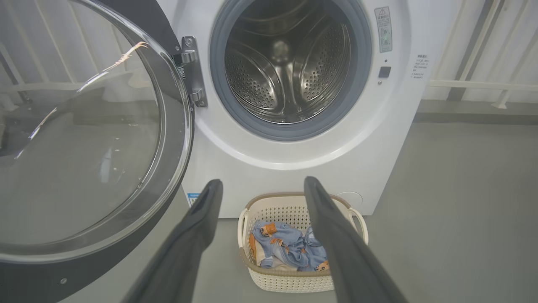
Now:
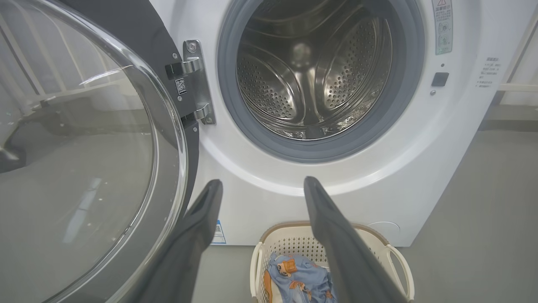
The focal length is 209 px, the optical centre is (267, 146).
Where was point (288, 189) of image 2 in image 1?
[268, 164]
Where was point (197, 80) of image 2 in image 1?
[193, 69]
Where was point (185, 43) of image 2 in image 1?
[183, 38]
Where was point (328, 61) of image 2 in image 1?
[304, 57]
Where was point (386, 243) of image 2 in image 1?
[348, 207]
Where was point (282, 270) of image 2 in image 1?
[264, 232]
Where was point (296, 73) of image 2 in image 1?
[276, 67]
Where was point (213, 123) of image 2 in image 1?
[205, 106]
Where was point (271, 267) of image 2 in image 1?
[255, 231]
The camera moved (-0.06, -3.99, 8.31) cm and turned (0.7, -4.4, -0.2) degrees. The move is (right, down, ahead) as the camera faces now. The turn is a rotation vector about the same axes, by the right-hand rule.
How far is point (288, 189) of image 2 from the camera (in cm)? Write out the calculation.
Match in image 1: (268, 164)
Lens distortion: small
Corrected for the turn = (268, 164) rotated by (-0.7, 4.4, 0.2) degrees = (284, 167)
Shift in y = 167 − 189 = -22 px
Pixels from centre = 167 − 146 = 21 px
Depth = (focal length × move down − pixels from centre × move ahead) / shift = (209 × (-3.99) − 21 × 8.31) / (-22) = (-833.91 − 174.51) / (-22) = -1008.42 / (-22) = 45.8 cm
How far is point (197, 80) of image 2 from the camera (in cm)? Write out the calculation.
Match in image 1: (193, 69)
Lens distortion: small
Corrected for the turn = (193, 69) rotated by (-0.7, 4.4, 0.2) degrees = (211, 73)
Shift in x = 211 − 197 = 14 px
Pixels from centre = 211 − 267 = -56 px
Depth = (focal length × move right − pixels from centre × move ahead) / shift = (209 × (-0.06) − (-56) × 8.31) / 14 = (-12.54 − (-465.36)) / 14 = 452.82 / 14 = 32.3 cm
